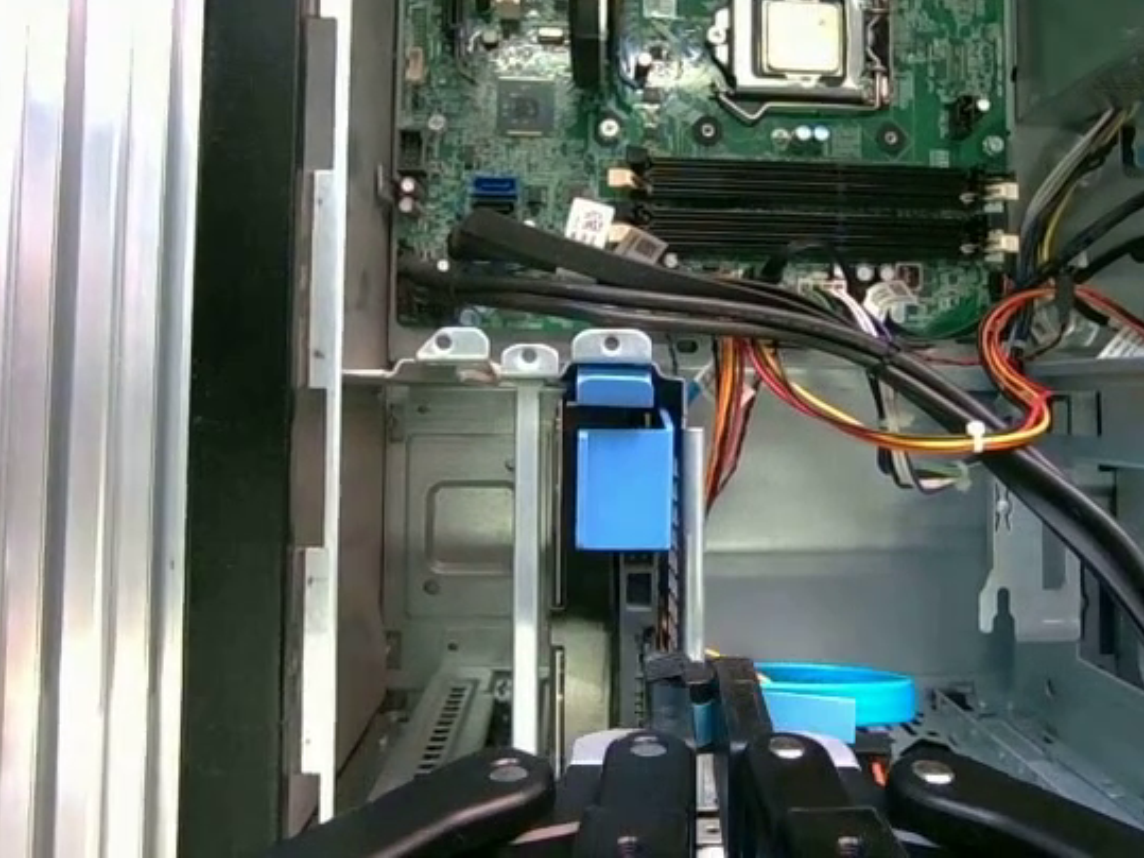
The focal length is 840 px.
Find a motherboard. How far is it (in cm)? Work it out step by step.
Pixel: (690, 52)
Endpoints: (400, 82), (1007, 82)
Span in the image = 1007 - 400 = 607 px
True span: about 24.4 cm
Distance from the camera = focal length * true span / span in the image = 840 * 24.4 / 607 = 33.8 cm
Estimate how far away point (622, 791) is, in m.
0.098
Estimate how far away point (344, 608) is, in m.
0.260
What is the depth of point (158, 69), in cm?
33.1
